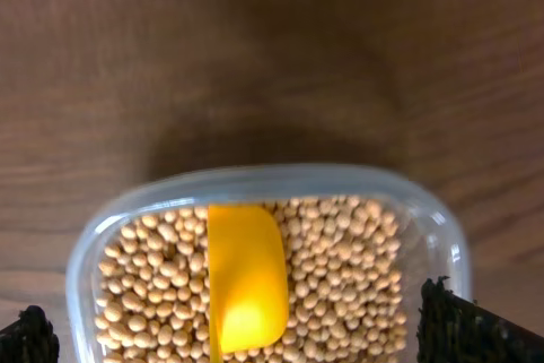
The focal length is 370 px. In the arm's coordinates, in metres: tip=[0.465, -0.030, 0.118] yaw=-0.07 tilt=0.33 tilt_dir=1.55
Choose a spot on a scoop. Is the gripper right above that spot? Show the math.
Scoop: pixel (246, 258)
Spot straight below the gripper: (226, 279)
Error right in the image ≈ 0.007 m
Error up in the image ≈ 0.008 m
Image right, in the arm's axes = (cos(yaw), sin(yaw)) = (cos(-0.07), sin(-0.07)) = (0.998, -0.070)
Image up, in the arm's axes = (-sin(yaw), cos(yaw)) = (0.070, 0.998)
Move = error right × image right + error up × image up = 0.007 × (0.998, -0.070) + 0.008 × (0.070, 0.998) = (0.008, 0.007) m
New position = tip + move = (0.465, -0.030) + (0.008, 0.007) = (0.473, -0.023) m
Distance to move = √(0.008² + 0.007²) = 0.011 m
Lined up (within 0.02 m)? 0.011 < 0.02, so yes
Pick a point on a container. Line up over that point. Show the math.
Container: pixel (435, 253)
Spot straight below the gripper: (226, 279)
Error right in the image ≈ 0.085 m
Error up in the image ≈ 0.008 m
Image right, in the arm's axes = (cos(yaw), sin(yaw)) = (cos(-0.07), sin(-0.07)) = (0.998, -0.070)
Image up, in the arm's axes = (-sin(yaw), cos(yaw)) = (0.070, 0.998)
Move = error right × image right + error up × image up = 0.085 × (0.998, -0.070) + 0.008 × (0.070, 0.998) = (0.085, 0.002) m
New position = tip + move = (0.465, -0.030) + (0.085, 0.002) = (0.550, -0.028) m
Distance to move = √(0.085² + 0.002²) = 0.085 m
Lined up before the move (within 0.02 m)? 0.085 ≥ 0.02, so no
